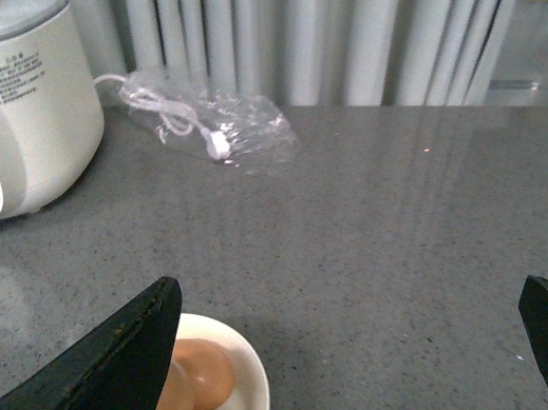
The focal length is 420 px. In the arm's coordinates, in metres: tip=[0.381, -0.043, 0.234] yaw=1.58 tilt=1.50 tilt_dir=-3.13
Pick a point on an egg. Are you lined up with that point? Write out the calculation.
Egg: pixel (208, 368)
Spot straight below the gripper: below the image
Error right in the image ~ -0.062 m
Error up in the image ~ 0.077 m
Image right, in the arm's axes = (cos(yaw), sin(yaw)) = (cos(1.58), sin(1.58)) = (-0.009, 1.000)
Image up, in the arm's axes = (-sin(yaw), cos(yaw)) = (-1.000, -0.009)
Move = error right * image right + error up * image up = -0.062 * (-0.009, 1.000) + 0.077 * (-1.000, -0.009) = (-0.076, -0.063) m
Target = tip + move = (0.381, -0.043) + (-0.076, -0.063) = (0.305, -0.106) m
Length of the move = sqrt((-0.076)**2 + (-0.063)**2) = 0.099 m
Lined up (within 0.02 m)? 0.099 >= 0.02, so no
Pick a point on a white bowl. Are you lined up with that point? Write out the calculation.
White bowl: pixel (246, 406)
Spot straight below the gripper: below the image
Error right in the image ~ -0.038 m
Error up in the image ~ 0.062 m
Image right, in the arm's axes = (cos(yaw), sin(yaw)) = (cos(1.58), sin(1.58)) = (-0.009, 1.000)
Image up, in the arm's axes = (-sin(yaw), cos(yaw)) = (-1.000, -0.009)
Move = error right * image right + error up * image up = -0.038 * (-0.009, 1.000) + 0.062 * (-1.000, -0.009) = (-0.062, -0.039) m
Target = tip + move = (0.381, -0.043) + (-0.062, -0.039) = (0.319, -0.082) m
Length of the move = sqrt((-0.062)**2 + (-0.039)**2) = 0.073 m
Lined up (within 0.02 m)? 0.073 >= 0.02, so no
